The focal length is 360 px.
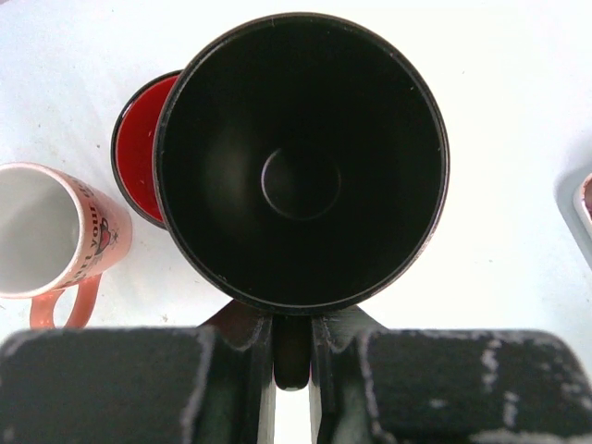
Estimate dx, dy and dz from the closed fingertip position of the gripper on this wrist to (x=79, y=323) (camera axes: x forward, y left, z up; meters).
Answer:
(0.072, 0.134, -0.043)

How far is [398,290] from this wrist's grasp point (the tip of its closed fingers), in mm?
148

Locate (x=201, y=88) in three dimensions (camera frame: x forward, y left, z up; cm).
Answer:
(9.5, 2.6, 3.6)

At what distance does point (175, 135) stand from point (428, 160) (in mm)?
65

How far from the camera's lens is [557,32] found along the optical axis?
0.287 m

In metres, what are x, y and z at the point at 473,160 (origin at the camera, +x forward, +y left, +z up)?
(0.280, -0.135, 0.050)

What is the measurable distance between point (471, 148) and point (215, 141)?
0.234m

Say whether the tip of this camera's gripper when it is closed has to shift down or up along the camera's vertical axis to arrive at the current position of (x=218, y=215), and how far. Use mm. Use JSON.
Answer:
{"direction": "up", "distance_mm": 21}

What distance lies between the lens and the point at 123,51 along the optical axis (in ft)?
0.904

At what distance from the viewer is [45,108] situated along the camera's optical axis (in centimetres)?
27.2

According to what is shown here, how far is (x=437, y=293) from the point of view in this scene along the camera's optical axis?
0.893 ft

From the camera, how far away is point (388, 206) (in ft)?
0.365

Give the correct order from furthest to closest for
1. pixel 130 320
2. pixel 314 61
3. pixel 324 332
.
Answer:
pixel 130 320 → pixel 314 61 → pixel 324 332

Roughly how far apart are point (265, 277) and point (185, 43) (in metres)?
0.246

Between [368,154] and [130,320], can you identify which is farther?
[130,320]

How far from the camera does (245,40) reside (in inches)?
3.57

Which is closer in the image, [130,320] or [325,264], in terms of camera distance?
[325,264]

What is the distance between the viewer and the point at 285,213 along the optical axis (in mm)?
151

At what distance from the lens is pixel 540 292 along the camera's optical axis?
0.275 metres

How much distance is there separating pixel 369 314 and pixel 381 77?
0.207m

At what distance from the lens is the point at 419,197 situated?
0.096m

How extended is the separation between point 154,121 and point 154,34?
12.0cm

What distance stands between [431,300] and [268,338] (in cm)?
21.8

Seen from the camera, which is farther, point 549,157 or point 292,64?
point 549,157

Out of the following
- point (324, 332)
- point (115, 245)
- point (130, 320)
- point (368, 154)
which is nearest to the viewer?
point (324, 332)

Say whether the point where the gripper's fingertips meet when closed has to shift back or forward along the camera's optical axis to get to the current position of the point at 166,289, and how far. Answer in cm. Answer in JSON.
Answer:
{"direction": "forward", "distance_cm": 11.6}

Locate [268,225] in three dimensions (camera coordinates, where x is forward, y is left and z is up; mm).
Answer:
(139, 12, 0)
